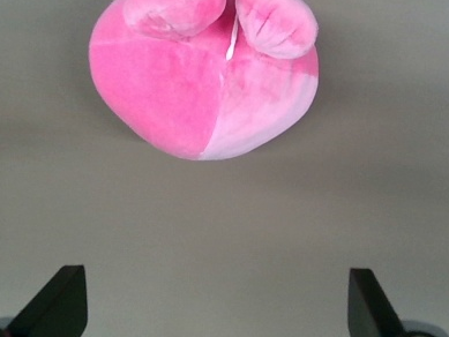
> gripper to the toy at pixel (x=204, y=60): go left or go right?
Left
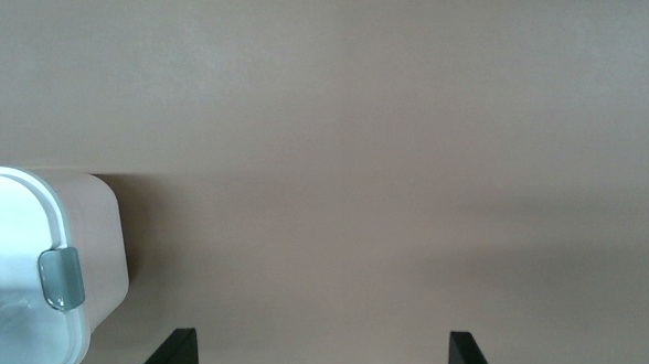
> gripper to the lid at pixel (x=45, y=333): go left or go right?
Left
